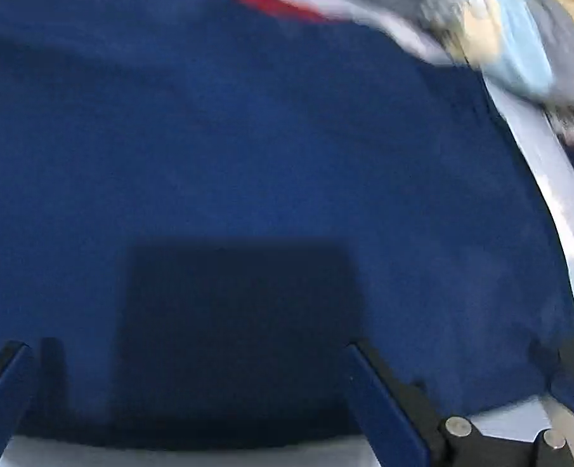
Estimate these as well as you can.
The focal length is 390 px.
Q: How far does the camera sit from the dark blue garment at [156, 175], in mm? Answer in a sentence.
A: The distance between the lens and the dark blue garment at [156, 175] is 171 mm.
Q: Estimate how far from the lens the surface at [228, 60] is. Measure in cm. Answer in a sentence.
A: Measured from the camera, the surface at [228, 60] is 23.8 cm away.
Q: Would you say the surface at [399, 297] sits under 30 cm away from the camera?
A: yes
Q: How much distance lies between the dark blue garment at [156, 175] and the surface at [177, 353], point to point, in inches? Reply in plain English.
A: Straight-line distance, the dark blue garment at [156, 175] to the surface at [177, 353]: 3.2 in.
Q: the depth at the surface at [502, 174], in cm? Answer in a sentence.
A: The surface at [502, 174] has a depth from the camera of 32.0 cm.
